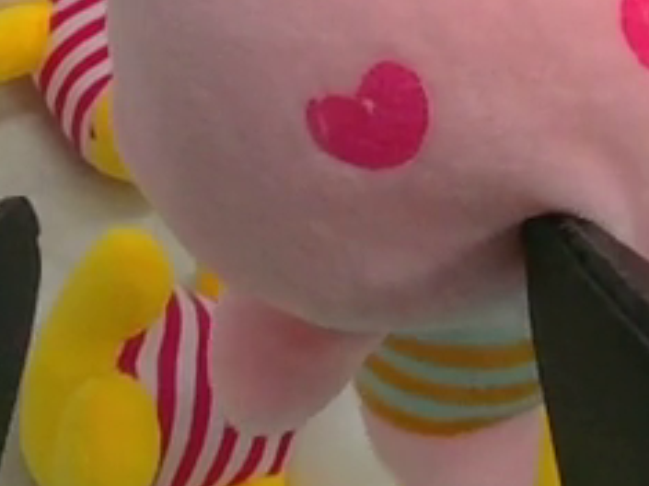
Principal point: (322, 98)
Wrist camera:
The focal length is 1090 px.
Prompt: Where is the heart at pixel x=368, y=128 located with respect to the camera? Answer as x, y, z in inches, with axes x right, y down, z forward.
Response: (0.2, 0.1, 5.0)

